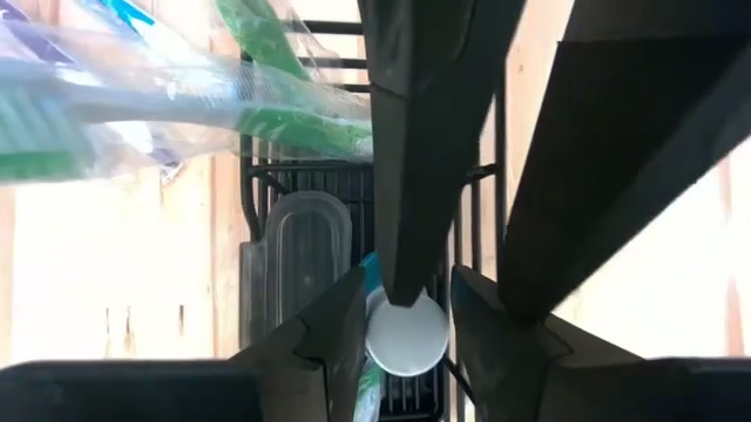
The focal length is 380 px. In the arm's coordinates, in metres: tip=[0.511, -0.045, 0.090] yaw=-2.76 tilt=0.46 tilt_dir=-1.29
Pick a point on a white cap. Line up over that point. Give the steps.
White cap: pixel (407, 329)
Going straight down, the gripper lands at: (389, 269)
Error right in the image: about -0.003 m
Error up in the image: about -0.012 m
Image right, in the arm's axes = (cos(yaw), sin(yaw)) = (cos(-2.76), sin(-2.76)) = (-0.928, -0.372)
Image up, in the arm's axes = (-sin(yaw), cos(yaw)) = (0.372, -0.928)
Move = error right * image right + error up * image up = -0.003 * (-0.928, -0.372) + (-0.012) * (0.372, -0.928) = (-0.002, 0.012) m
New position = tip + move = (0.511, -0.045) + (-0.002, 0.012) = (0.509, -0.033) m
Distance to move = sqrt((-0.002)^2 + 0.012^2) = 0.012 m
Lined up to begin with (within 0.02 m)? 0.012 < 0.02, so yes
